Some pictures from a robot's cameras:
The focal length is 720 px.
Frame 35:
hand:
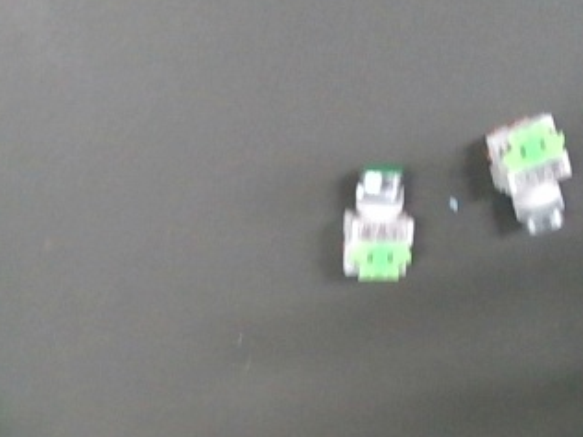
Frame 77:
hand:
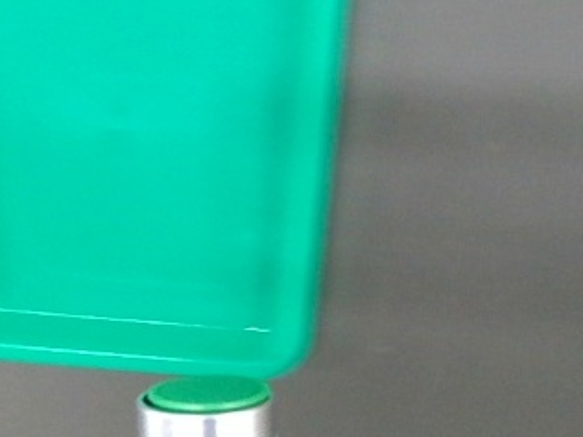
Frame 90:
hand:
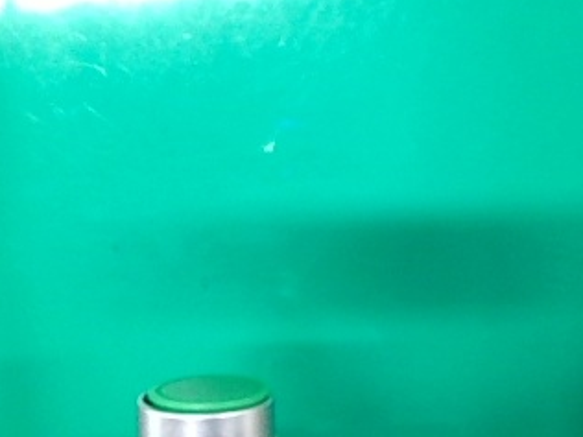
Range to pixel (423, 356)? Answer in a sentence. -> It's about 22.1 cm away.
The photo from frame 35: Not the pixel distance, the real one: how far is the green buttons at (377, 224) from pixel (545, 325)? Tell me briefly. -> Just about 14.6 cm.
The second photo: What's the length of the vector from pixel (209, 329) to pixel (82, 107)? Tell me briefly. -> Just about 17.2 cm.
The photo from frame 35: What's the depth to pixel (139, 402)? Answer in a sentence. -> It's 45.6 cm away.
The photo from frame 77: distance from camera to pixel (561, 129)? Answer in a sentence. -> That's 45.0 cm.
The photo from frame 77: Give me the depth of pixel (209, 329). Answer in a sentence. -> The depth is 50.0 cm.
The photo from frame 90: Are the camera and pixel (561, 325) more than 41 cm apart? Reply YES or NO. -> NO.
